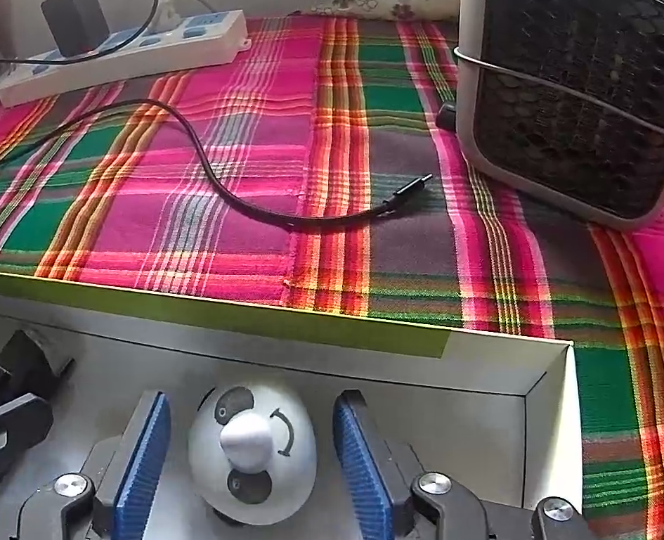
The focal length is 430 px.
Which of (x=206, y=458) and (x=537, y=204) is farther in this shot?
(x=537, y=204)

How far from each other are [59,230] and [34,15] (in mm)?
449

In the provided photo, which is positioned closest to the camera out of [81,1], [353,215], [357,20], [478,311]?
[478,311]

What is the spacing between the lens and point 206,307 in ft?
0.397

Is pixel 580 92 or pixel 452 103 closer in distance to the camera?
pixel 580 92

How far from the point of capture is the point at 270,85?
278 mm

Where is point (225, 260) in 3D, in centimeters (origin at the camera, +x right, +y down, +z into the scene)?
(-4.4, -0.4, 17.5)

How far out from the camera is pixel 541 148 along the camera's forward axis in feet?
0.559

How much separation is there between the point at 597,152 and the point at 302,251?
0.449ft

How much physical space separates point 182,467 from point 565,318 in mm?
151

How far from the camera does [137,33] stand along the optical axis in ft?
0.978

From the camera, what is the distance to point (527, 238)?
0.583ft

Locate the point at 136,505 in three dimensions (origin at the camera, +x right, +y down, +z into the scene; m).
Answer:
(-0.037, 0.047, 0.071)

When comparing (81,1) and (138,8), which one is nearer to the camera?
(81,1)

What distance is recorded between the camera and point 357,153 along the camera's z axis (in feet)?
0.726

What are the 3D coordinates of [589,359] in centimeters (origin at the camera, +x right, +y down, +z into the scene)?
(10.1, 3.2, 14.3)

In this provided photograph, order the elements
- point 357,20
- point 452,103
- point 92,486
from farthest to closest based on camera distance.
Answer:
point 357,20 > point 452,103 > point 92,486

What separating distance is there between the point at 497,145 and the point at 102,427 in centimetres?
19.7

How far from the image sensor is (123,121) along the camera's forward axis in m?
0.261

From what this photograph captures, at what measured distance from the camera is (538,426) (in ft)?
0.377

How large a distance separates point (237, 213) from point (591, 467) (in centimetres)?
17.8

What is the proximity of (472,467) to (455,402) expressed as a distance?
2.2cm

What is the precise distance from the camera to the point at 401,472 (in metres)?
0.084
